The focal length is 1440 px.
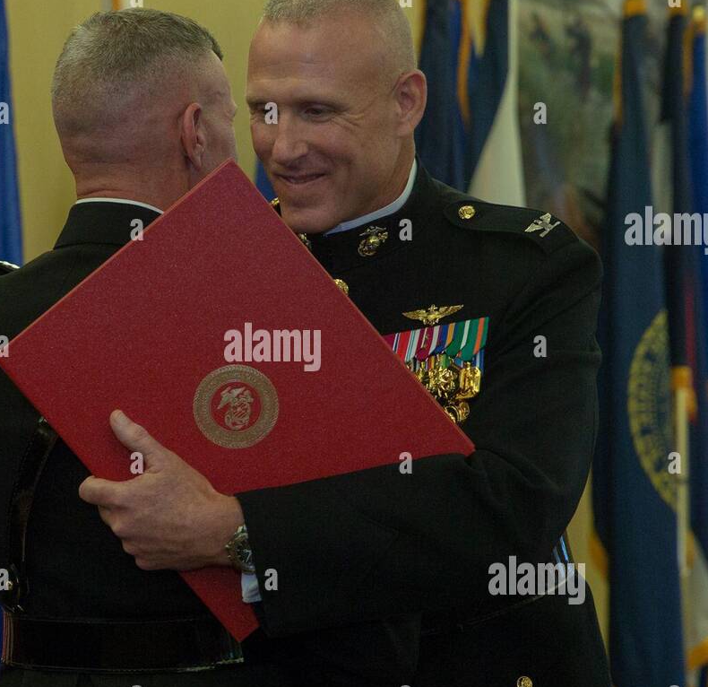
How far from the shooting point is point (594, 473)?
4.62 metres

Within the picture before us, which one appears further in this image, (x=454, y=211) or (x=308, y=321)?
(x=454, y=211)

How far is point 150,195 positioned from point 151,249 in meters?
0.19

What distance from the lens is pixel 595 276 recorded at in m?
1.94

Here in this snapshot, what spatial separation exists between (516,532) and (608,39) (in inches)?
143

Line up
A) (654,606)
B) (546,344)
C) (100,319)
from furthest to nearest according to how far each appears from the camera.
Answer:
(654,606) > (546,344) > (100,319)

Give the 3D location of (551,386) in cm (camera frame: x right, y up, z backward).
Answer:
(24, -5, -180)

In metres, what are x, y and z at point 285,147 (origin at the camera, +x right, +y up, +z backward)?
(-0.09, 0.27, -1.97)

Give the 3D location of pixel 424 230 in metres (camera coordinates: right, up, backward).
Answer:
(0.10, 0.16, -2.03)

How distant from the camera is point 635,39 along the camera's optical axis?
469cm

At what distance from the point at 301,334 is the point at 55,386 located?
28 centimetres

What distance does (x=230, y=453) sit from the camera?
5.33 ft

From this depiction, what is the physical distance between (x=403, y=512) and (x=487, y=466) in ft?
0.40

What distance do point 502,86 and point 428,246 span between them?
2505mm

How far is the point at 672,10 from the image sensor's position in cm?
500

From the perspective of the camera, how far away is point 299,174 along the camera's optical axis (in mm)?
2011

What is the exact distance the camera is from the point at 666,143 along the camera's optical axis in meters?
4.84

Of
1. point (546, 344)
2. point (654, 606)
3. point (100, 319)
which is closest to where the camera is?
point (100, 319)

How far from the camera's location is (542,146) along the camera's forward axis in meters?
4.82

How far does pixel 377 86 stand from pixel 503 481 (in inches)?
25.0

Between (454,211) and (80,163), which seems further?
(454,211)

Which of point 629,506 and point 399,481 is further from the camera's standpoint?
point 629,506

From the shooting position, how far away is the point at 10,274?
1.72m
